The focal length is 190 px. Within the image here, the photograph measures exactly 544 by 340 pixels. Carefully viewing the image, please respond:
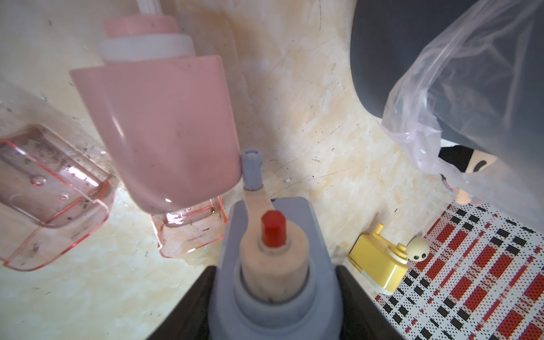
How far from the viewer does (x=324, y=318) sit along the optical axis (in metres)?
0.066

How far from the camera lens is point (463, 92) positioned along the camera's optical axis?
0.323 feet

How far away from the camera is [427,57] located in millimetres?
106

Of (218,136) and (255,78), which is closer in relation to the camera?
(218,136)

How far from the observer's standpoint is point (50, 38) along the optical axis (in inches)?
4.08

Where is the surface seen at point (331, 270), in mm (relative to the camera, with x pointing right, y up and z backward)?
(24, -40, -80)

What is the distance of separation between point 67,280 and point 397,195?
492 mm

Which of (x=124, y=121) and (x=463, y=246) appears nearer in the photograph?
(x=124, y=121)

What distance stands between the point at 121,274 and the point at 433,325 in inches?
31.87

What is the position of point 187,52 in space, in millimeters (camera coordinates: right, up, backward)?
(-36, 45, -79)

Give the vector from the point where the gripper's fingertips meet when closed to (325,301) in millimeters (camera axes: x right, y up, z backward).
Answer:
(19, 4, 25)

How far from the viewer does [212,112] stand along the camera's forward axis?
3.33 inches

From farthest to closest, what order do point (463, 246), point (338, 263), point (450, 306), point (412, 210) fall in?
point (463, 246) > point (450, 306) > point (412, 210) > point (338, 263)

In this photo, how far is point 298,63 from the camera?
0.593ft

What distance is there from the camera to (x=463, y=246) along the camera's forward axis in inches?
24.15

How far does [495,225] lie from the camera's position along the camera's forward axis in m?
0.595

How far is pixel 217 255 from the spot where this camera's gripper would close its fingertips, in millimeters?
149

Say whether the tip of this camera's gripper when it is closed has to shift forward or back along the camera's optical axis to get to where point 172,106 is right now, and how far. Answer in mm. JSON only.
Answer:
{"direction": "back", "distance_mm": 19}

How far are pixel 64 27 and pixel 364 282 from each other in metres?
0.637

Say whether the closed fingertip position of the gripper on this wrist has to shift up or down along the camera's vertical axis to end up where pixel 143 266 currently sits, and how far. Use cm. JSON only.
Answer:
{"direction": "down", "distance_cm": 3.7}

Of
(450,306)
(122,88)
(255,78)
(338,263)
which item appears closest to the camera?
(122,88)

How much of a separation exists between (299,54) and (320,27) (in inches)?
1.22

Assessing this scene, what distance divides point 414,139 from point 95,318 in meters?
0.313

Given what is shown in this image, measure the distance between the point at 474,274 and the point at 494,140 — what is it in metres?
0.764

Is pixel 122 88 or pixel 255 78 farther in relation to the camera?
pixel 255 78

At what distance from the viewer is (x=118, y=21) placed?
0.067 m

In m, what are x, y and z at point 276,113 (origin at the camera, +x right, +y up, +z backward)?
(0.002, 0.050, -0.189)
